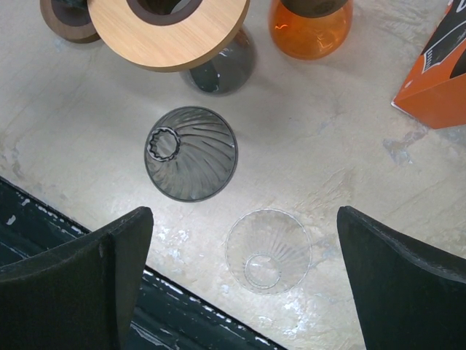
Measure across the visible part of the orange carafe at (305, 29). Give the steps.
Real span: about 8.1 cm
Edges: (270, 29), (349, 29)
Apparent span = 349 - 270 = 79 px
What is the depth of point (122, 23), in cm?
22.2
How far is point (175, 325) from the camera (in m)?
0.356
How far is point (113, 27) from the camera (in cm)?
22.2
